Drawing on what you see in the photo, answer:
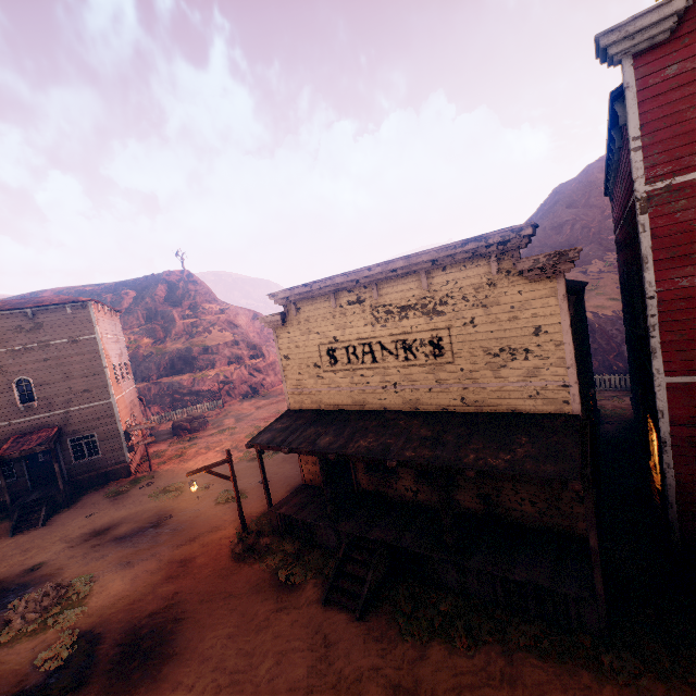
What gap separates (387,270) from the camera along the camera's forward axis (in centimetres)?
1032

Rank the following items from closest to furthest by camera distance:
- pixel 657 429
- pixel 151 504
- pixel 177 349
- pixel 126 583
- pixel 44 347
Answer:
pixel 657 429 → pixel 126 583 → pixel 151 504 → pixel 44 347 → pixel 177 349

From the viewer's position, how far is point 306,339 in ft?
43.0

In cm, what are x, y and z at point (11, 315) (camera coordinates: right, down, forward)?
(-1868, -178, 1931)

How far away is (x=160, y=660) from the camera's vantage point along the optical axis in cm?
862

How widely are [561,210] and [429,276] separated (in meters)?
49.1

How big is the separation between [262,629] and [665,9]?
1587cm

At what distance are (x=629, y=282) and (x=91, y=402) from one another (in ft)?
88.2

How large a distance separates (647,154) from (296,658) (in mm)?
13252

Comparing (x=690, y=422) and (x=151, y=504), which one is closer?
(x=690, y=422)

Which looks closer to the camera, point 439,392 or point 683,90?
point 683,90

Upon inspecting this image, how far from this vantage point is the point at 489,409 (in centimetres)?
959

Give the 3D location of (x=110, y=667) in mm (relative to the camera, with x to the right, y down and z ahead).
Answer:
(-5948, 7990, 8711)

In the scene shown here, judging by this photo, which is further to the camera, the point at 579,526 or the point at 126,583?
the point at 126,583

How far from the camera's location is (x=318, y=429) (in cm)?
1181

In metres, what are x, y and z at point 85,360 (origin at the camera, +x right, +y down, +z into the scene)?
(-15.61, 0.74, 20.69)

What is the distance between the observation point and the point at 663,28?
6.44m

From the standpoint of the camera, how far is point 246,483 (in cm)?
1800

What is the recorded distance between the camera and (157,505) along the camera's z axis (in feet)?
56.9

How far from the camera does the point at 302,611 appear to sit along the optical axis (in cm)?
933

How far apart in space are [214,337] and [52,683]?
42848 millimetres

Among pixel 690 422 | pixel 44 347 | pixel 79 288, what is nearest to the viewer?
pixel 690 422

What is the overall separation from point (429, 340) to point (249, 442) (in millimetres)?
7292
